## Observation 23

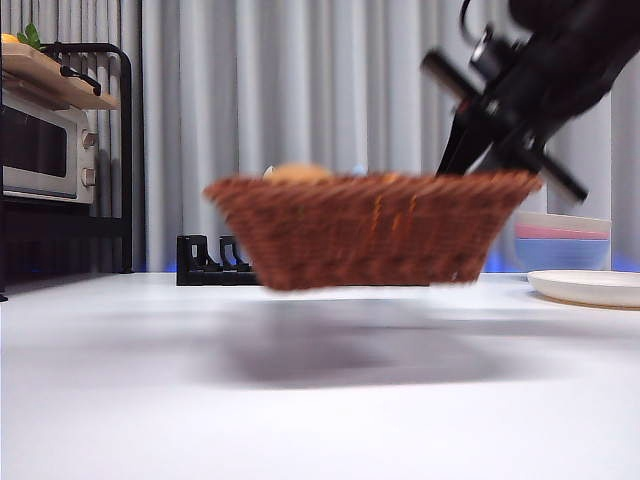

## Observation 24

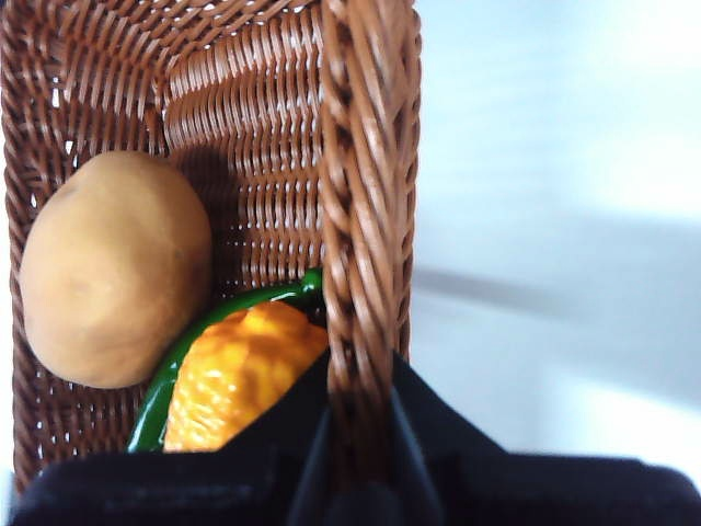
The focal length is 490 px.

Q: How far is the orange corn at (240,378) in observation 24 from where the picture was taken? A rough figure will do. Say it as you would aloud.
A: Fourteen centimetres
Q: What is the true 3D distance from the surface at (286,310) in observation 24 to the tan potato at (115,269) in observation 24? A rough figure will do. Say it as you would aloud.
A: Six centimetres
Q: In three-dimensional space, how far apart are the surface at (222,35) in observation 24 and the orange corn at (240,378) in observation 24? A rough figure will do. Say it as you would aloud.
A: Fifteen centimetres
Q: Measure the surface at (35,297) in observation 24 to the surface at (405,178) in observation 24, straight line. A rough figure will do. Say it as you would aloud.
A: Fourteen centimetres
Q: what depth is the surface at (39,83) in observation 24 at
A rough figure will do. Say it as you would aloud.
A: Twenty-one centimetres
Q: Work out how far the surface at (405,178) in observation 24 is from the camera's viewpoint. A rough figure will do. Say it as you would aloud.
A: Eleven centimetres
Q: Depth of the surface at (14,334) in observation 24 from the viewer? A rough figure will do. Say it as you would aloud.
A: Twenty centimetres
